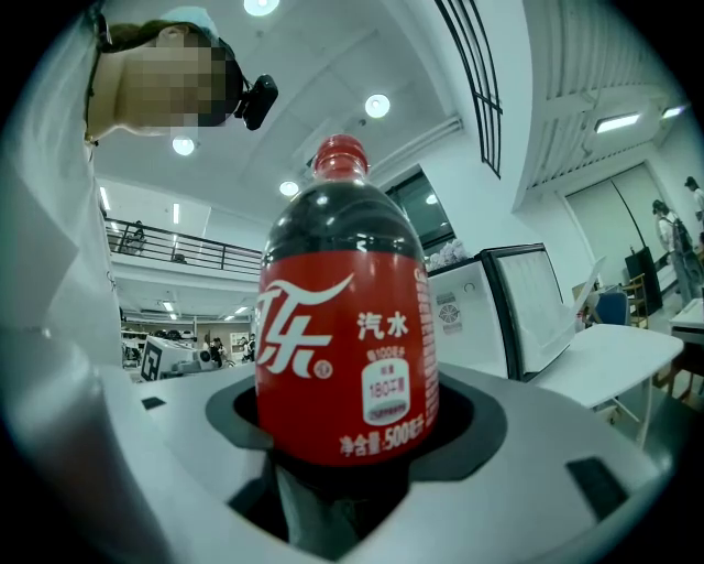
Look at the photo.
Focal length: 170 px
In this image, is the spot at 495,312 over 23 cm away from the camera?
Yes.

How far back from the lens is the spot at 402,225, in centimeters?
Approximately 7.5 cm.

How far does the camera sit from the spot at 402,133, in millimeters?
3360 mm or so.

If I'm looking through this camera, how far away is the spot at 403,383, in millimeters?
Roughly 54 mm from the viewpoint.

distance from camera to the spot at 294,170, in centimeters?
Roughly 385.1 cm.

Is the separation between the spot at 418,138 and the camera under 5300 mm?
Yes.

